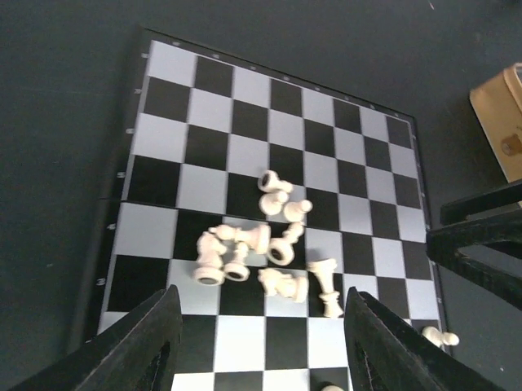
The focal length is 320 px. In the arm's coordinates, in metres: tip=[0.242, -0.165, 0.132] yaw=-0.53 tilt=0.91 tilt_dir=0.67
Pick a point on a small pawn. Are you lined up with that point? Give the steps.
Small pawn: at (439, 337)
Going straight down, the gripper lands at: (187, 315)
Gap right in the image ≈ 0.193 m
Gap up in the image ≈ -0.012 m
Image right, in the arm's axes = (cos(yaw), sin(yaw)) = (cos(-0.53), sin(-0.53)) = (0.863, -0.506)
Image up, in the arm's axes = (-sin(yaw), cos(yaw)) = (0.506, 0.863)
Move = gap right * image right + gap up * image up = 0.193 * (0.863, -0.506) + (-0.012) * (0.506, 0.863) = (0.160, -0.108) m
New position = tip + move = (0.242, -0.165) + (0.160, -0.108) = (0.402, -0.273) m
Length of the move = sqrt(0.160^2 + (-0.108)^2) = 0.193 m
Lined up (within 0.02 m)? 0.193 >= 0.02, so no
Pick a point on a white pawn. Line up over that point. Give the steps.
White pawn: at (294, 211)
Going straight down, the gripper lands at: (187, 315)
Gap right in the image ≈ 0.068 m
Gap up in the image ≈ 0.072 m
Image right, in the arm's axes = (cos(yaw), sin(yaw)) = (cos(-0.53), sin(-0.53)) = (0.863, -0.506)
Image up, in the arm's axes = (-sin(yaw), cos(yaw)) = (0.506, 0.863)
Move = gap right * image right + gap up * image up = 0.068 * (0.863, -0.506) + 0.072 * (0.506, 0.863) = (0.095, 0.028) m
New position = tip + move = (0.242, -0.165) + (0.095, 0.028) = (0.337, -0.137) m
Length of the move = sqrt(0.095^2 + 0.028^2) = 0.099 m
Lined up already (within 0.02 m)? 0.099 >= 0.02, so no
